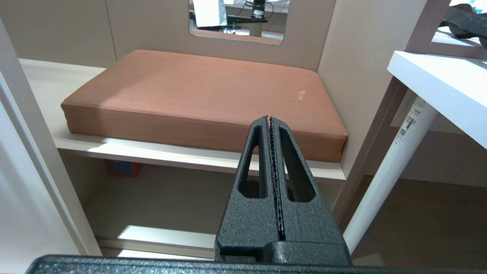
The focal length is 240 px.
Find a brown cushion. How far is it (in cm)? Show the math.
Location: (168, 98)
Opposite edges: (79, 87), (339, 117)
Apparent size = sqrt((339 - 79)**2 + (117 - 87)**2) = 262 px
True size ~ 64.8 cm
Depth = focal length * true size / apparent size = 240 * 64.8 / 262 = 59.4 cm
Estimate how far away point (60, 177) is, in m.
0.513
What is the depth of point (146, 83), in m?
0.641
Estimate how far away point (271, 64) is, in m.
0.885
